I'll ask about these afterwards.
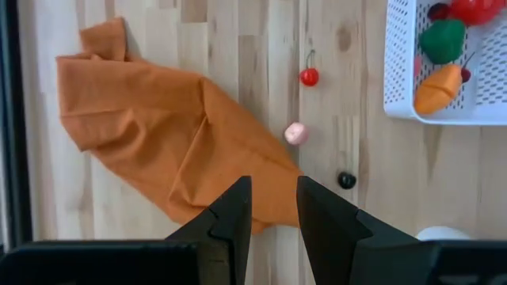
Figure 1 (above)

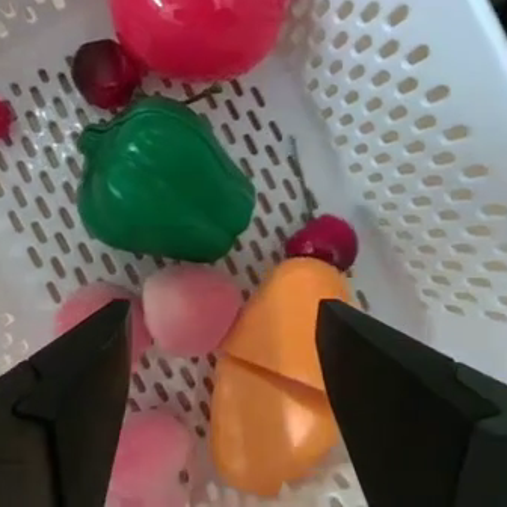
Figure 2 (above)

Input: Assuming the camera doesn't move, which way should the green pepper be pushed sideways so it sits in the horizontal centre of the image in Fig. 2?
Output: right
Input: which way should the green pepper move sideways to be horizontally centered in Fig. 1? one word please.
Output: left
